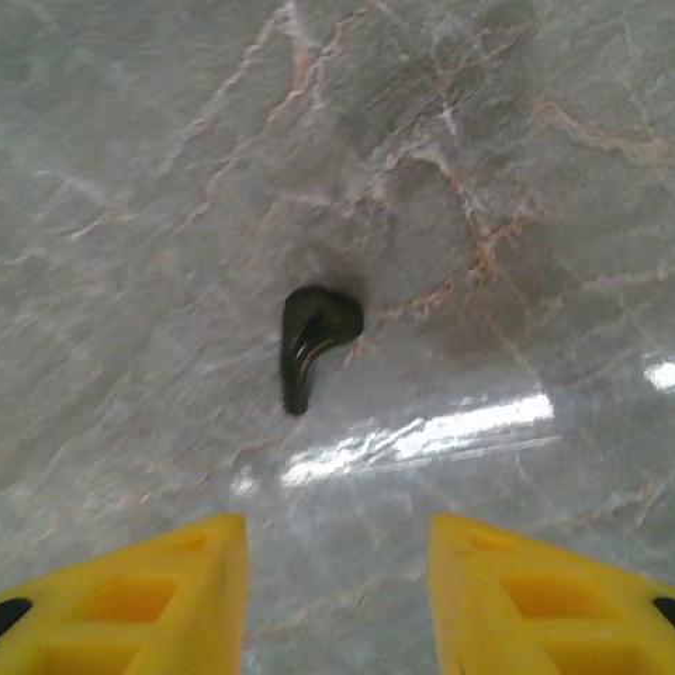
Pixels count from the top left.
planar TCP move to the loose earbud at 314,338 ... left: 0.5cm, up: 2.3cm
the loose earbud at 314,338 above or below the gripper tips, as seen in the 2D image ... above
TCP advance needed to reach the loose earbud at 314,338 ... 3.1cm
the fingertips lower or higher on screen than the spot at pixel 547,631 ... higher
